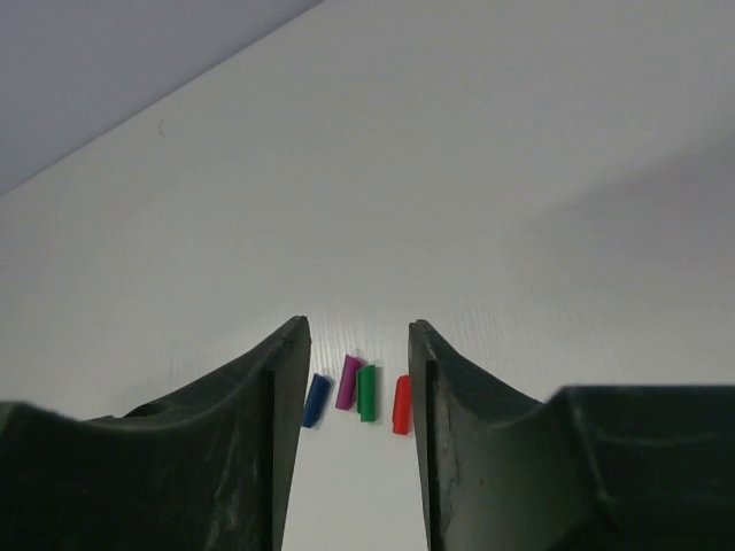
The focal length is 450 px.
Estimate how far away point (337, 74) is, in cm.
47.1
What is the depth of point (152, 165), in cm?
57.6
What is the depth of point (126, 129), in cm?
63.3
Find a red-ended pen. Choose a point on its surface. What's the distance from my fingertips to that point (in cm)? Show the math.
Where the fingertips would meet: pixel (366, 323), depth ≈ 14.9 cm
Red-ended pen: pixel (402, 404), depth ≈ 32.1 cm
Forward = object depth - fingertip depth = 32.1 - 14.9 = 17.2 cm
Right of the fingertips ≈ 2.2 cm
Down from the fingertips ≈ 7.7 cm
Distance = √(forward² + right² + down²) = √(17.2² + 2.2² + 7.7²) = 19.0 cm
